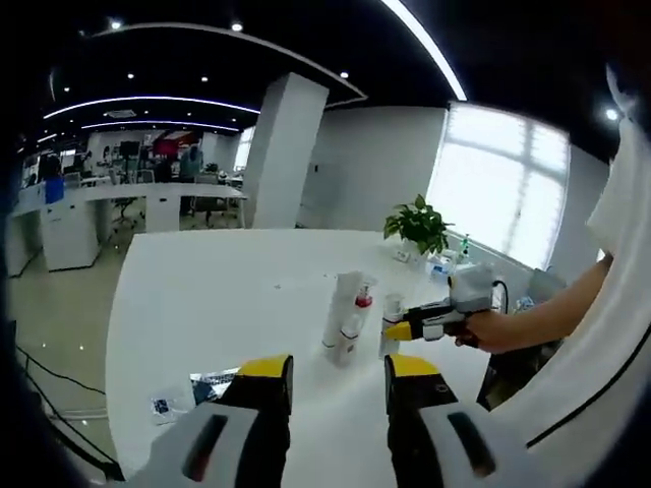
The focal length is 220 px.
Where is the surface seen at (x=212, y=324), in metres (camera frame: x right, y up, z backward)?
(-0.264, -0.143, -0.390)

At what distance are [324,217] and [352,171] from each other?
90.4cm

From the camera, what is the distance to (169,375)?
0.775ft

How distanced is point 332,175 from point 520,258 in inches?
118.87

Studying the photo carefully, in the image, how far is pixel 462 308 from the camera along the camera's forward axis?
276 mm

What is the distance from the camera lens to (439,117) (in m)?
2.106

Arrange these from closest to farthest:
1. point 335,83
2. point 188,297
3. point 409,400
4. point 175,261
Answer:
point 409,400 → point 188,297 → point 175,261 → point 335,83

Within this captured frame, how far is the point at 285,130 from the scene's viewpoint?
2.380m

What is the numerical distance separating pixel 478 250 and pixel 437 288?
1578 mm

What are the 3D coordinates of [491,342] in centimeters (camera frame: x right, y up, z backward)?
(24.5, -13.2, -25.2)

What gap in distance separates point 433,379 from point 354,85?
11.134 ft

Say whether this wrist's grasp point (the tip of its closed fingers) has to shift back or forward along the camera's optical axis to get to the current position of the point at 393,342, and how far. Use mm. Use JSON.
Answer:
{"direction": "forward", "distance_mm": 210}

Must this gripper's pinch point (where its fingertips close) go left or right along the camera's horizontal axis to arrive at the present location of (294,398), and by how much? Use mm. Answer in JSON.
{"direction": "left", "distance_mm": 64}

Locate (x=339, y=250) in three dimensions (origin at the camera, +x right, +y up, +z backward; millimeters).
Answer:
(20, 36, -1087)

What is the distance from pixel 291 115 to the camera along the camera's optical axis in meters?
2.311

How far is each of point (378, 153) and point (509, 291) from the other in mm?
2494

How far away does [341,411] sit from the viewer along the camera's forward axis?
286 mm

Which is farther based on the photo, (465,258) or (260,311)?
(465,258)

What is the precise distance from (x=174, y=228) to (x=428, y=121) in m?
3.272

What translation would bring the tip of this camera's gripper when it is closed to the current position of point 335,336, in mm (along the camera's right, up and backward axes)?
(2, -92, -251)

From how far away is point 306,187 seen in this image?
3815 millimetres

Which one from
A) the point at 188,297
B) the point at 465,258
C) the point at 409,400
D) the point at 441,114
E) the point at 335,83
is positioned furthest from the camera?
the point at 335,83

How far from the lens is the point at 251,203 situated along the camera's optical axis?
2680 mm

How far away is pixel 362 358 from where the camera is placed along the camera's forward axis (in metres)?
0.421

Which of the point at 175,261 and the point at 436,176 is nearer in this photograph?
the point at 175,261

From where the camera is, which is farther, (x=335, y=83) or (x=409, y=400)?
(x=335, y=83)

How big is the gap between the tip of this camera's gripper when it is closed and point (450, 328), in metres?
0.245
